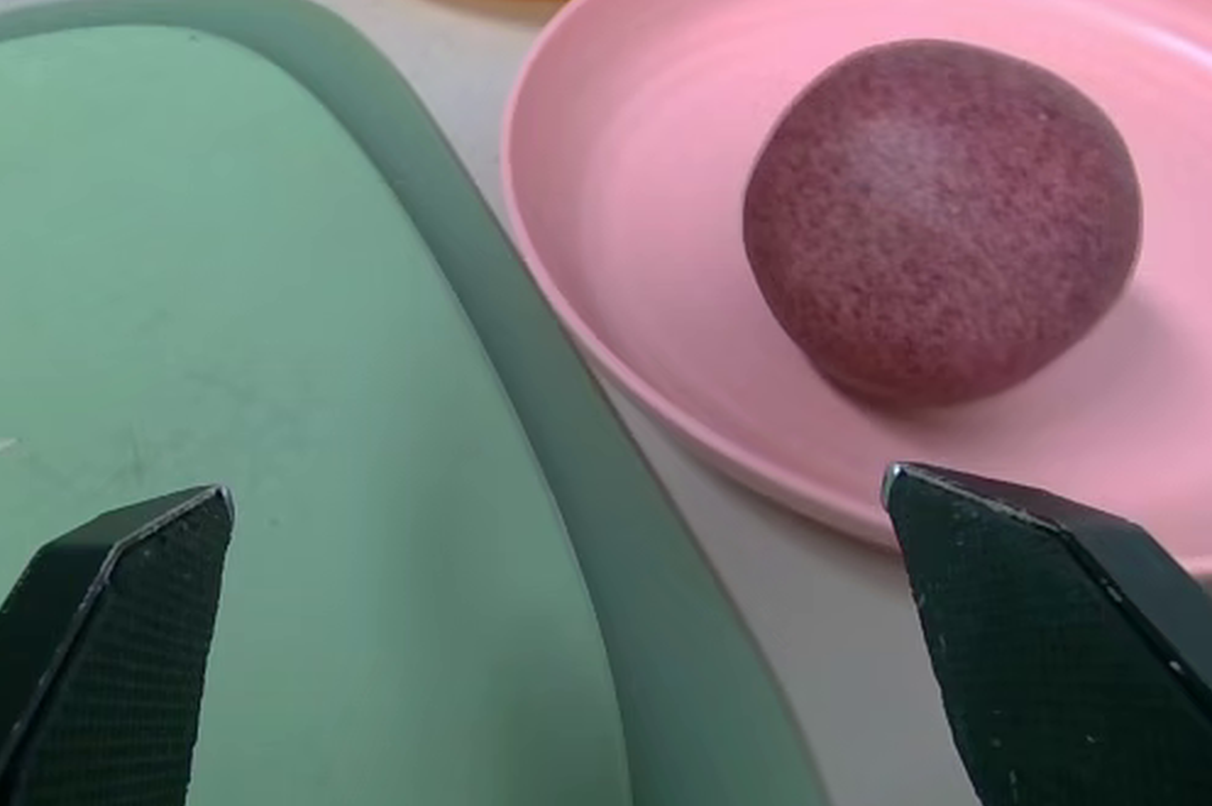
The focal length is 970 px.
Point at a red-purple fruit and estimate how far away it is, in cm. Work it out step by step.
Position in the image: (944, 199)
Edges: (806, 351), (1071, 86)
Size in the image = √((1071 − 806)² + (351 − 86)²) = 375 px
Real size ≈ 5.8 cm
Depth = focal length × real size / size in the image = 970 × 5.8 / 375 = 15.0 cm
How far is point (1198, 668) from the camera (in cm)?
6.0
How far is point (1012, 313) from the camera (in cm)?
14.9
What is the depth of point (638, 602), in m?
0.17
